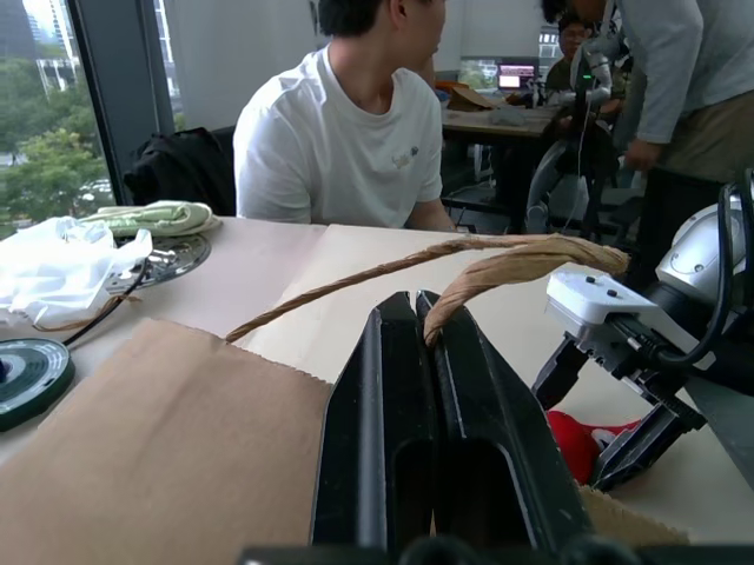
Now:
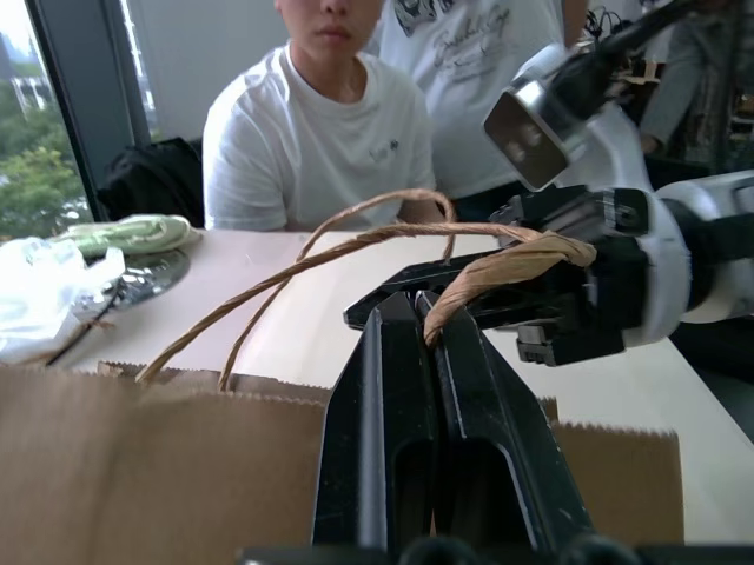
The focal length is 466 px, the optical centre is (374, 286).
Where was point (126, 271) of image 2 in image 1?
[152, 252]
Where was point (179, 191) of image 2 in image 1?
[201, 179]
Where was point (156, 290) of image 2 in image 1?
[178, 270]
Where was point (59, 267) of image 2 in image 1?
[91, 245]
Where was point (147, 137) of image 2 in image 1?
[171, 124]
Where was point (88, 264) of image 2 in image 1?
[118, 243]
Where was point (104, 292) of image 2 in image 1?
[131, 270]
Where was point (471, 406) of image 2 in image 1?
on the gripper
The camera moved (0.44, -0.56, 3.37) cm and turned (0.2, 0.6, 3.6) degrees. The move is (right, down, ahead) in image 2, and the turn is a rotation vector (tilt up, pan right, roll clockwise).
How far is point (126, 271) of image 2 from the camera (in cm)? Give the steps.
Match in image 1: (152, 252)
Lens distortion: small
Corrected for the turn = (152, 252) rotated by (-0.2, -0.6, -3.6) degrees = (144, 268)
Disparity in x = 144 - 126 = 18 px
Pixels from centre = 144 - 374 = -230 px
Depth = (focal length * move right - pixels from centre * move ahead) / disparity = (466 * 0.44 - (-230) * 3.37) / 18 = (205.04 - (-775.1)) / 18 = 980.14 / 18 = 54.5 cm
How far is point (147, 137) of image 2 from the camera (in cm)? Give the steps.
Match in image 1: (171, 124)
Lens distortion: small
Corrected for the turn = (171, 124) rotated by (-0.2, -0.6, -3.6) degrees = (156, 138)
Disparity in x = 156 - 147 = 9 px, too small to triangulate
Depth ≈ 94.6 cm
